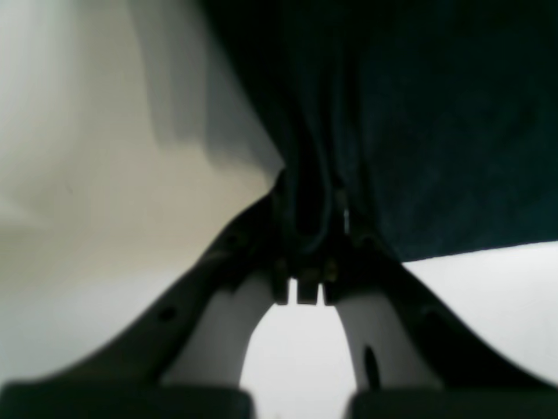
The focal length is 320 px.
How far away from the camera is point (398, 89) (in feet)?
0.402

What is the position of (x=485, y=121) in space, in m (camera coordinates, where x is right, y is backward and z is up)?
(0.090, -0.131, 0.038)

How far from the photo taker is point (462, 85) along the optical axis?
128 mm

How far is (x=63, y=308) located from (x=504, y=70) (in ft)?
0.652

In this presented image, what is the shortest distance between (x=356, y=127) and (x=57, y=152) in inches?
4.13

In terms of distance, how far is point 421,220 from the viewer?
13.0 centimetres

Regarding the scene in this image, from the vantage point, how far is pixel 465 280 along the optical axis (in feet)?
0.449

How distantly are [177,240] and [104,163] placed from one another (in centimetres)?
3.6

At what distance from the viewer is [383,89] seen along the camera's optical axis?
0.121 m

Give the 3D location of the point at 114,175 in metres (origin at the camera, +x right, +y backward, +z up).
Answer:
(-0.057, -0.115, 0.012)

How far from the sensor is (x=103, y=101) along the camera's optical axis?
113 millimetres

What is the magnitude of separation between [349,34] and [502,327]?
150 mm

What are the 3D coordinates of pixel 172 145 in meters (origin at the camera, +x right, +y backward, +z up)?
(-0.038, -0.117, 0.023)

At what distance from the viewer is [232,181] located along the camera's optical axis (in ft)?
0.395

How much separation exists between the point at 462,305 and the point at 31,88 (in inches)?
7.44

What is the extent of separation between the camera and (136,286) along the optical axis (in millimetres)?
119

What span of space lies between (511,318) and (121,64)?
19.8cm

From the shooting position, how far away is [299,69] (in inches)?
4.47
